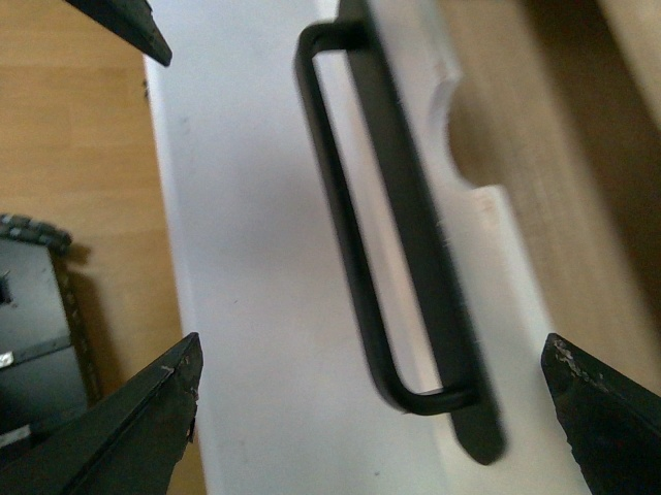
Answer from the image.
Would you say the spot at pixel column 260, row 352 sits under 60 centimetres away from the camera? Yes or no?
Yes.

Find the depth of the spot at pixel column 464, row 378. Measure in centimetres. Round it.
14

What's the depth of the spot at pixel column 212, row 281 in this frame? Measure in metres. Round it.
0.30

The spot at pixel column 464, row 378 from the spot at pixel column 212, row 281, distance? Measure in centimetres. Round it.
20

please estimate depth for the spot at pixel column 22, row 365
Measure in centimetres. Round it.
72

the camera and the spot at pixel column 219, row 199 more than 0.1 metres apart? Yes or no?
Yes.

